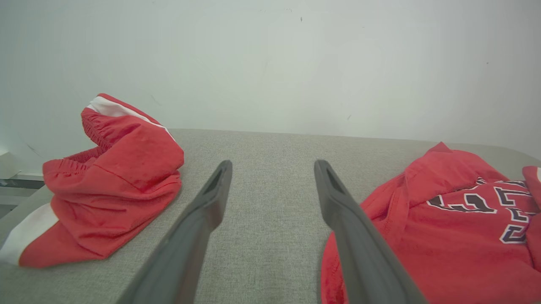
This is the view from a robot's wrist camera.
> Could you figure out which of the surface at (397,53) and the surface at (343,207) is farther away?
The surface at (397,53) is more distant.
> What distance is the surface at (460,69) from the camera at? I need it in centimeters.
Somewhere near 55.6 cm.
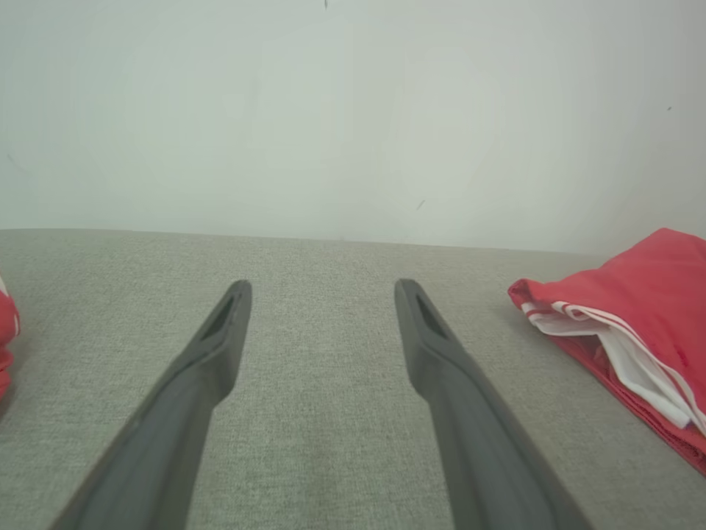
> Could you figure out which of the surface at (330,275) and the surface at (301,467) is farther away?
The surface at (330,275) is more distant.
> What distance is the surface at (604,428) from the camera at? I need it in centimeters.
Somewhere near 21.3 cm.
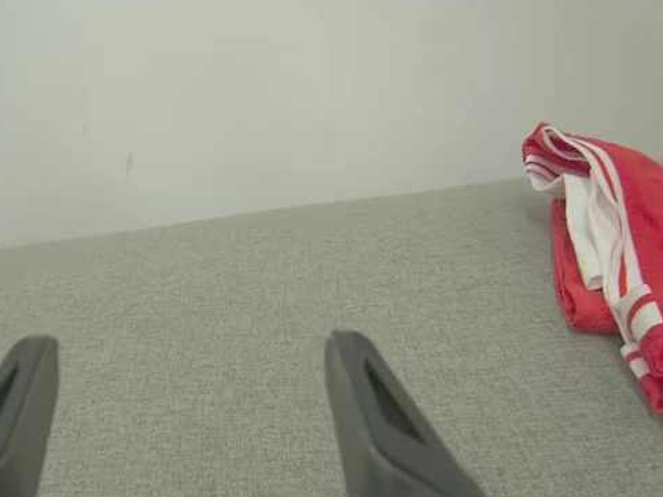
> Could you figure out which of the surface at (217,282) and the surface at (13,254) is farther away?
The surface at (13,254) is more distant.
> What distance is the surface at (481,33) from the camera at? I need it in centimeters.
Somewhere near 59.0 cm.
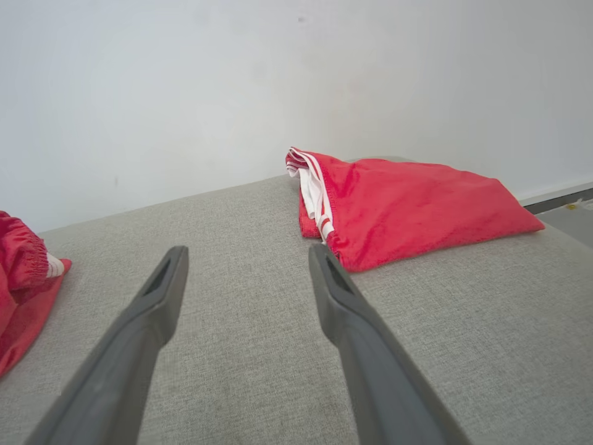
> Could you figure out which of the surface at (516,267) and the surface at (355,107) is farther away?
The surface at (355,107) is more distant.
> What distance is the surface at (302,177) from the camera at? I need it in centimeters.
Somewhere near 33.7 cm.
